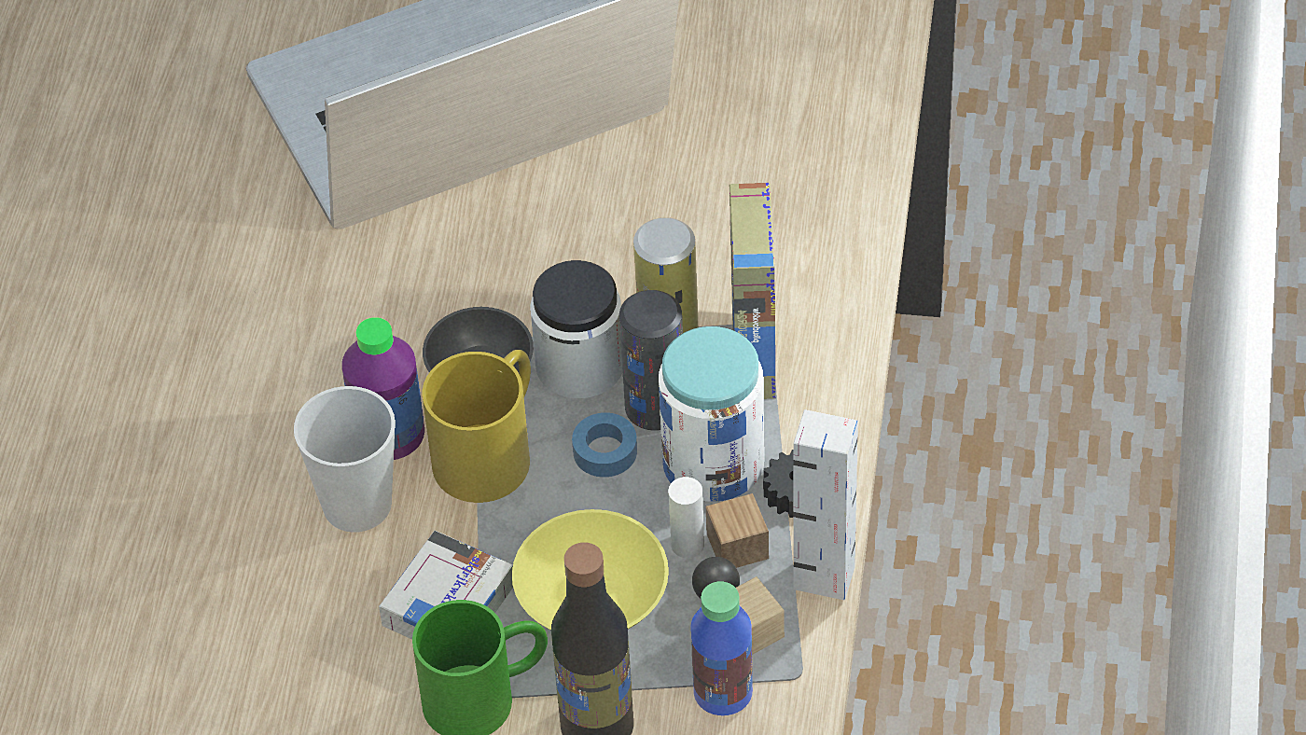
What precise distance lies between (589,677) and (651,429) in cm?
34.6

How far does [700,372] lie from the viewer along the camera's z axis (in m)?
2.921

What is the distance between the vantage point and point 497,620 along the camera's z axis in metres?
2.828

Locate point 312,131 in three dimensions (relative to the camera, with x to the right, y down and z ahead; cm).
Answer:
(-31.7, -21.9, 328.4)

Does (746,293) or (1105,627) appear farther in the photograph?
(1105,627)

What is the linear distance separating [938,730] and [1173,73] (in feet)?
3.321

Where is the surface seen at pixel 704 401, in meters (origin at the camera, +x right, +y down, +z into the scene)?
(0.043, 0.028, 2.904)

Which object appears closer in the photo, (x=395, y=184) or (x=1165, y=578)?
(x=395, y=184)

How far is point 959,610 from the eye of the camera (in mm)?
3865

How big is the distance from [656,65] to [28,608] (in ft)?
2.482

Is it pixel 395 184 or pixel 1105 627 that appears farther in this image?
pixel 1105 627

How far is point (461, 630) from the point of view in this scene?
2.870 metres

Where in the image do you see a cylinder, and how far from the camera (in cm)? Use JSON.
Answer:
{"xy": [686, 517], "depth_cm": 293.1}

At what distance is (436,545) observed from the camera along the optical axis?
2956mm

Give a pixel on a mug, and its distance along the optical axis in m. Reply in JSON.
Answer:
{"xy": [478, 424], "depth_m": 3.068}

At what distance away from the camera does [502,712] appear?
286.6 cm

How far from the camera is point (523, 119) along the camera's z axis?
10.502ft

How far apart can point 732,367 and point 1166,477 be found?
3.841 ft

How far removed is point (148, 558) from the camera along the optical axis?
118.00 inches
